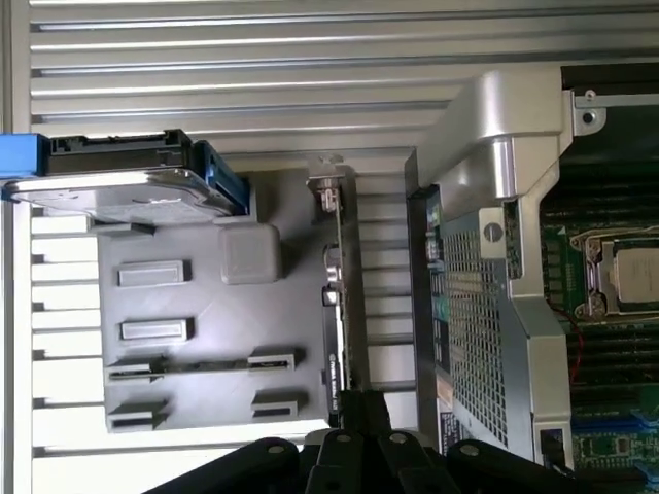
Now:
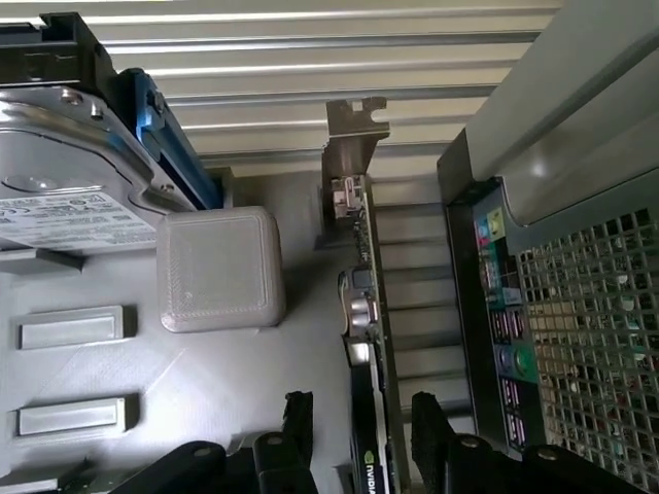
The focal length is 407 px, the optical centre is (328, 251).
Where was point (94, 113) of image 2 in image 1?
[186, 175]
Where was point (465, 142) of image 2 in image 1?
[416, 159]
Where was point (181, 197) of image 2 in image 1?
[223, 198]
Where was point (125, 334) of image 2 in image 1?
[184, 279]
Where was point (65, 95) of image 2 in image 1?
[176, 171]
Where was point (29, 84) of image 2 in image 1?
[159, 167]
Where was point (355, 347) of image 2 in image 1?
[328, 294]
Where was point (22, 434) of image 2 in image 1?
[124, 338]
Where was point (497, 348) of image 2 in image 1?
[433, 299]
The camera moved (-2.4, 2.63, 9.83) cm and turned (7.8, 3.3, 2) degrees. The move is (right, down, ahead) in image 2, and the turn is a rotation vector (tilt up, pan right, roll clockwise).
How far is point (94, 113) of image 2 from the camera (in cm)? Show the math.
In image 1: (186, 175)
Lens distortion: small
Corrected for the turn = (186, 175) rotated by (-7.8, -3.3, -2) degrees = (160, 236)
Disparity in y = 236 − 113 = 123 px
Pixels from centre = 236 − 251 = -15 px
Depth = (focal length × move down − pixels from centre × move ahead) / disparity = (407 × 2.63 − (-15) × 9.83) / 123 = (1070.41 − (-147.45)) / 123 = 1217.86 / 123 = 9.9 cm
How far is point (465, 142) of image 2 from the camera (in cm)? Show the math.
In image 1: (416, 159)
Lens distortion: small
Corrected for the turn = (416, 159) rotated by (-7.8, -3.3, -2) degrees = (388, 214)
Disparity in x = 388 − 465 = -77 px
Pixels from centre = 388 − 328 = 60 px
Depth = (focal length × move right − pixels from centre × move ahead) / disparity = (407 × (-2.4) − 60 × 9.83) / (-77) = (-976.8 − 589.8) / (-77) = -1566.6 / (-77) = 20.3 cm
